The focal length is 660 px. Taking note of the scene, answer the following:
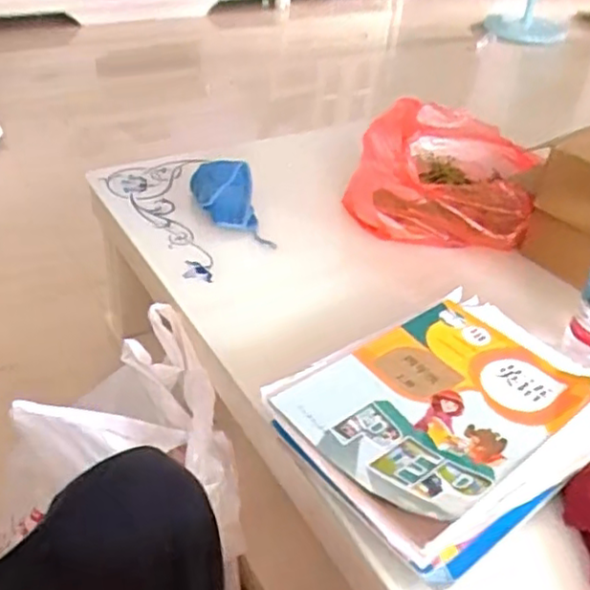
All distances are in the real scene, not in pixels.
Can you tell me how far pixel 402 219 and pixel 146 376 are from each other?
1.287 ft

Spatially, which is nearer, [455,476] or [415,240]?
[455,476]

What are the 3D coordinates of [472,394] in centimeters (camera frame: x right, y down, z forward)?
(16.8, 9.4, 63.0)

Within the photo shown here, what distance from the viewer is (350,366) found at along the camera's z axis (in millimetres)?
636

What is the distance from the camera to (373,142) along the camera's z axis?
0.883m

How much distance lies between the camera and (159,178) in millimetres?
1018

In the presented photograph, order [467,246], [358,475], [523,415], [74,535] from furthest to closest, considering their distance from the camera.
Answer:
[467,246], [523,415], [358,475], [74,535]

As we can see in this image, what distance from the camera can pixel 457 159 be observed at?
0.980m

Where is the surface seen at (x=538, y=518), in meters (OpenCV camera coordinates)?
(0.212, 0.194, 0.582)

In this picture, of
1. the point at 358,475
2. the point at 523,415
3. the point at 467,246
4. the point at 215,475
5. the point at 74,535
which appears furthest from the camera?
the point at 467,246

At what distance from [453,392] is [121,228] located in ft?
1.702

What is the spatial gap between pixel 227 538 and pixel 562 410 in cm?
44.2

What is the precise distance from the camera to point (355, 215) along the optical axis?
0.906m

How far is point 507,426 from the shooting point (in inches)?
23.73

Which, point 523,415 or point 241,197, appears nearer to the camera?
point 523,415

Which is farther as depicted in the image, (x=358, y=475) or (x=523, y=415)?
(x=523, y=415)

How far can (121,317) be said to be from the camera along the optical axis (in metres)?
1.187

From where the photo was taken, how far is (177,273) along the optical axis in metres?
0.839

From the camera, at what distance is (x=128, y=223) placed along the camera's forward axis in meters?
0.943

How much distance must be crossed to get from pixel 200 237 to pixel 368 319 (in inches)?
10.14

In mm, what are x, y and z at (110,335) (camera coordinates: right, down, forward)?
(-338, 73, 1207)

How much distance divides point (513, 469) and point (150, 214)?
0.619 metres

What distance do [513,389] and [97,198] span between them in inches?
25.21
